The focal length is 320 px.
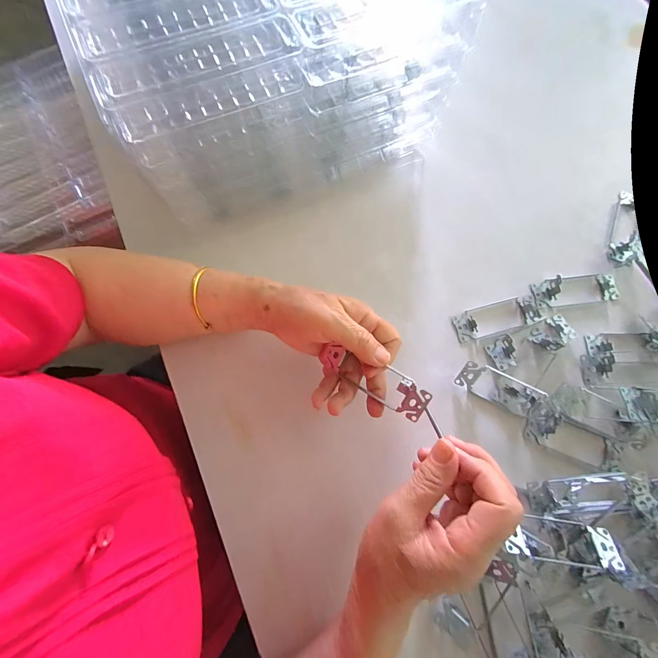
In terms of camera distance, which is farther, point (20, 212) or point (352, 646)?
point (20, 212)

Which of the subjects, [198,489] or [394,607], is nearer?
[394,607]

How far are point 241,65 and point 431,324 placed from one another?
32.6 centimetres

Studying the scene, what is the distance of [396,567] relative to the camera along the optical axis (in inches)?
8.39

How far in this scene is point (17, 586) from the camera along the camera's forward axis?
162 mm

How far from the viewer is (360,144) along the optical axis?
382 millimetres

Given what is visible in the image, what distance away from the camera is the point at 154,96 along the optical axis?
279 mm

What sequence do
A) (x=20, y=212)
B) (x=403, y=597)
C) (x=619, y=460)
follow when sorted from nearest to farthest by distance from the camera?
1. (x=403, y=597)
2. (x=619, y=460)
3. (x=20, y=212)

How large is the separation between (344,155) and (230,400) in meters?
0.323

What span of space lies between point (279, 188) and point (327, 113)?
9.7 centimetres

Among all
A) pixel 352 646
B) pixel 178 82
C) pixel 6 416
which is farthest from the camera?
pixel 178 82

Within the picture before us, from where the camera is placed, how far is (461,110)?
46.7cm

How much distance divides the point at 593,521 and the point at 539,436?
85 millimetres

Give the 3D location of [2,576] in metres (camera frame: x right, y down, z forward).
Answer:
(-0.165, 0.126, 0.160)

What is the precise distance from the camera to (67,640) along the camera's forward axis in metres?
0.174

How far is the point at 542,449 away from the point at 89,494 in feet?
1.352

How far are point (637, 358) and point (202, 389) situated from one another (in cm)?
51.1

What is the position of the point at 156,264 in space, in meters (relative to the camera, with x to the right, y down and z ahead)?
(-0.175, -0.066, 0.320)

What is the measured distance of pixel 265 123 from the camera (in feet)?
0.997

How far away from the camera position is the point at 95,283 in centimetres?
31.4

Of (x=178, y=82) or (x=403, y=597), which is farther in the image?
(x=178, y=82)

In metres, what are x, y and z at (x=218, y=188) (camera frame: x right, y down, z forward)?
(-0.122, -0.155, 0.348)

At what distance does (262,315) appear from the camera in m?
0.312
